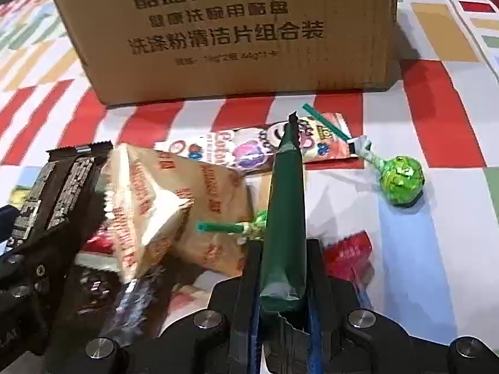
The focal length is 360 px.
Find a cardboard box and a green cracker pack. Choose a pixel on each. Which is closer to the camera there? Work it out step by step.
Cardboard box: pixel (230, 0), depth ≈ 19.9 cm
Green cracker pack: pixel (286, 218), depth ≈ 10.0 cm
Depths: 10.0 < 19.9
Closer: green cracker pack
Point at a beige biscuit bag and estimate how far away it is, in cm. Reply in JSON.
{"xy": [174, 201], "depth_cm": 14.3}
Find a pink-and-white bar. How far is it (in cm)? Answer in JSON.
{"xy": [253, 143], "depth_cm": 21.6}
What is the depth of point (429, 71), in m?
0.263
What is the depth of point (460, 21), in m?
0.313
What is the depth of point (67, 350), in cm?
14.4
